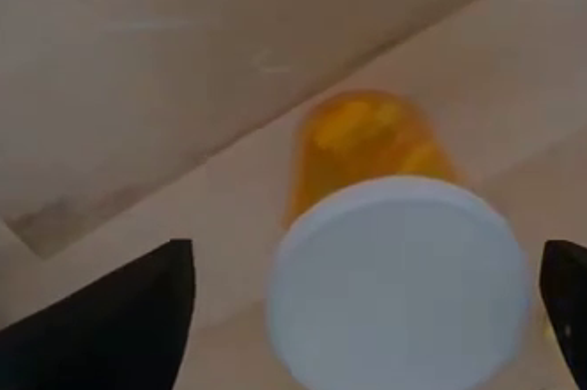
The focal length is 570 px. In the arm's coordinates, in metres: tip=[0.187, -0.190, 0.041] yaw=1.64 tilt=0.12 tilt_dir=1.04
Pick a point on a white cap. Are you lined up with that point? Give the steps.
White cap: at (396, 306)
Where the gripper would land: (376, 269)
Error right in the image ≈ 0.000 m
Error up in the image ≈ 0.002 m
Image right, in the arm's axes = (cos(yaw), sin(yaw)) = (cos(1.64), sin(1.64)) = (-0.069, 0.998)
Image up, in the arm's axes = (-sin(yaw), cos(yaw)) = (-0.998, -0.069)
Move = error right × image right + error up × image up = 0.000 × (-0.069, 0.998) + 0.002 × (-0.998, -0.069) = (-0.002, 0.000) m
Goal = tip + move = (0.187, -0.190) + (-0.002, 0.000) = (0.185, -0.190) m
Distance to move = √((-0.002)² + 0.000²) = 0.002 m
Lined up (within 0.02 m)? 0.002 < 0.02, so yes
